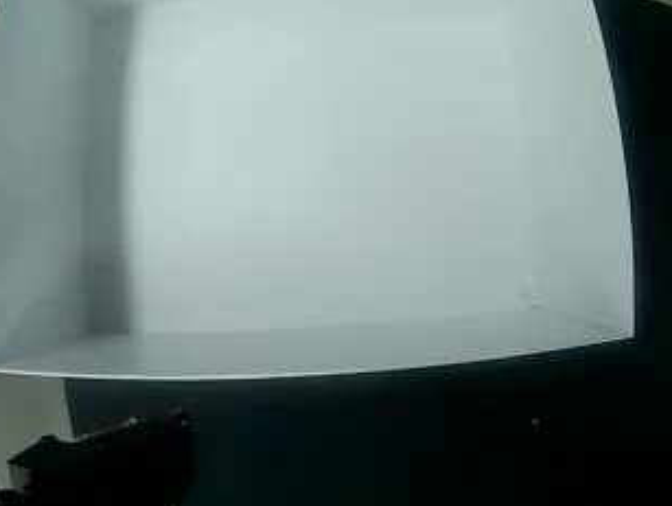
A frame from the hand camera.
the spot at 195,375/the spot at 147,253 farther from lens: The spot at 147,253
estimated depth of the spot at 300,334: 323 mm
the spot at 53,281 z distance from camera: 306 mm
depth of the spot at 82,202: 350 mm
the spot at 110,250 distance from lens: 351 mm
the spot at 338,7 z distance from camera: 343 mm
